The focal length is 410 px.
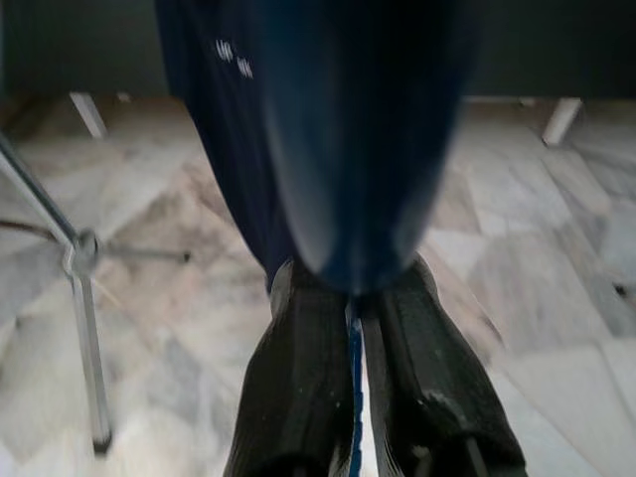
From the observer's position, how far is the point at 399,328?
0.065 meters

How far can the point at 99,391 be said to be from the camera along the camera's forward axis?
71.2 cm

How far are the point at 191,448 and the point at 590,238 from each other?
1054 mm

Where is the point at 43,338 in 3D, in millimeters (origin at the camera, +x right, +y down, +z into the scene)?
(-603, 217, 874)

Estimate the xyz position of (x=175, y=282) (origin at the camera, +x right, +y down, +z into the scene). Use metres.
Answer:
(-0.347, 0.106, 0.962)

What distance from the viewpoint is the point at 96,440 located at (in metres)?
0.727

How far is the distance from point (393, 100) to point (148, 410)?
2.831 ft

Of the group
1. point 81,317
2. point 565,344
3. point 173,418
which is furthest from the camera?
point 565,344

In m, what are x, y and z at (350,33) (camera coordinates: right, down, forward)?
(0.005, -0.036, 0.071)

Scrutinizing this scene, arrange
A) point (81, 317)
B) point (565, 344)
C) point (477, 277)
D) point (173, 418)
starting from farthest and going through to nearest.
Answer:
point (477, 277)
point (565, 344)
point (173, 418)
point (81, 317)

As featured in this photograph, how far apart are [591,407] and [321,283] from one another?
94.0 centimetres

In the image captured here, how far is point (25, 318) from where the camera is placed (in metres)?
0.907

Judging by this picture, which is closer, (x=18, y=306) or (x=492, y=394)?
(x=492, y=394)

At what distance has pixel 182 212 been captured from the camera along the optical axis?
111.4cm

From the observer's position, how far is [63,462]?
0.724m

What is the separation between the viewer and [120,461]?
0.724 meters

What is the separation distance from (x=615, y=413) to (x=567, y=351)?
13.2 cm

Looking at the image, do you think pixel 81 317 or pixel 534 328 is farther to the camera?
pixel 534 328

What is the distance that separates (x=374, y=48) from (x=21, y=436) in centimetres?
97.4

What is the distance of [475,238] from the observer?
3.436 ft

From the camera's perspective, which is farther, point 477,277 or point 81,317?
point 477,277

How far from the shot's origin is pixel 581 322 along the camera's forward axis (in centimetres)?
89.3

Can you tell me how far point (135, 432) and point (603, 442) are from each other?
0.870 m
